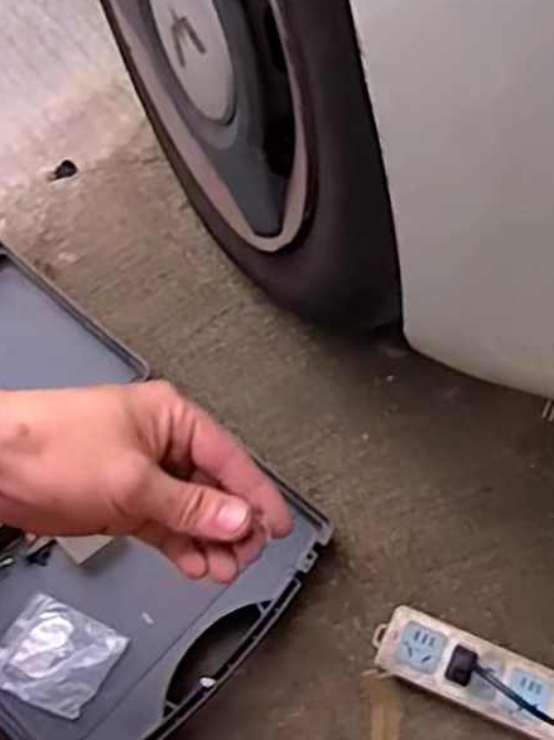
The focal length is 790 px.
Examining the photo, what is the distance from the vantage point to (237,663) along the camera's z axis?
604mm

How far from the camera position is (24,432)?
0.312 m

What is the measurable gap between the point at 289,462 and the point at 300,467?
12 millimetres

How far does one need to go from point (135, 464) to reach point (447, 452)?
460 mm

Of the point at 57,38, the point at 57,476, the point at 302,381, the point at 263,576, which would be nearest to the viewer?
the point at 57,476

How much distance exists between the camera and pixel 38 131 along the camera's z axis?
96.2 cm

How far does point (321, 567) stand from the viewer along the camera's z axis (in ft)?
2.197

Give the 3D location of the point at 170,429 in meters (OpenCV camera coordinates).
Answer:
(-0.046, 0.028, 0.350)

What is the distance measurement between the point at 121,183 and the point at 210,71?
264 mm

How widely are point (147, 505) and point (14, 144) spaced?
737 millimetres

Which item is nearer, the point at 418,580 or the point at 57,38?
the point at 418,580

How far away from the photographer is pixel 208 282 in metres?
0.825

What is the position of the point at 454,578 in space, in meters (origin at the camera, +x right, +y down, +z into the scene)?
(0.156, 0.183, 0.662)

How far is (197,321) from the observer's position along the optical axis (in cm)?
80.3

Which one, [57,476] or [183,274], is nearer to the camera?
[57,476]

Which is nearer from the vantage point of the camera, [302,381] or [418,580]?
[418,580]

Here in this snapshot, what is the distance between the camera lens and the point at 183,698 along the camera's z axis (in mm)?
586

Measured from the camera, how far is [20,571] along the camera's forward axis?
670 millimetres

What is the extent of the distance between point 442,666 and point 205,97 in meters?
0.490

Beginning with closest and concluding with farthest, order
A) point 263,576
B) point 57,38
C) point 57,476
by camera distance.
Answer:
point 57,476 < point 263,576 < point 57,38

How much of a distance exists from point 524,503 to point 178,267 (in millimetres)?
417

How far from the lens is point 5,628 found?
0.645m

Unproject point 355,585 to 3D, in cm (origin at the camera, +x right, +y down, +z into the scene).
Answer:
(6.8, 18.8, 66.0)
